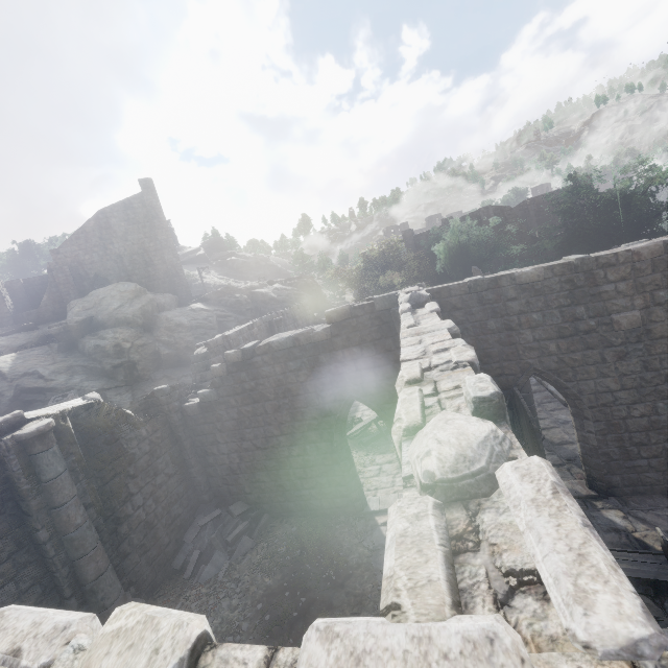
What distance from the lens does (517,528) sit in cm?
123

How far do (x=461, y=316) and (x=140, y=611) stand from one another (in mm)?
9314

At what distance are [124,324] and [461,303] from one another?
27379mm

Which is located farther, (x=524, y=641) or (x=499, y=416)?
(x=499, y=416)

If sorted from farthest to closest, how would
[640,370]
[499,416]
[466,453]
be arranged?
[640,370]
[499,416]
[466,453]

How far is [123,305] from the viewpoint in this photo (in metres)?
27.9

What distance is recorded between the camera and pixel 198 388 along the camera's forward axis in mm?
14477

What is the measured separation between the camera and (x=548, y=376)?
9156 mm

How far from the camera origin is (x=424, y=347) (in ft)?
12.7

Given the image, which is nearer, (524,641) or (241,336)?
(524,641)

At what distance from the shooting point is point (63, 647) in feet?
4.12

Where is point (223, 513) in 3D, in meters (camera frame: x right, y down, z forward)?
(-3.96, 6.44, 12.02)

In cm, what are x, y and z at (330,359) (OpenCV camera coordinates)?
(-12, 81, 1053)

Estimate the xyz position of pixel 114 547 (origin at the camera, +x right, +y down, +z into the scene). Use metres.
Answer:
(-5.99, 5.82, 9.10)

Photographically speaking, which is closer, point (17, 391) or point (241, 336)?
point (241, 336)

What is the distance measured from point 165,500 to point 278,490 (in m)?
3.68

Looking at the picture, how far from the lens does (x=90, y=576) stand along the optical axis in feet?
26.0

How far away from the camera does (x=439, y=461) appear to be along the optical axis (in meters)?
1.55

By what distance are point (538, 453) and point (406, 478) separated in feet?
29.7

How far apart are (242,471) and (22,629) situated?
1160 cm

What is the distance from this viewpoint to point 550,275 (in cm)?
865

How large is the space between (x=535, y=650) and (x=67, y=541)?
10391mm

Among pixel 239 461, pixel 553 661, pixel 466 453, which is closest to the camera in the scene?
pixel 553 661
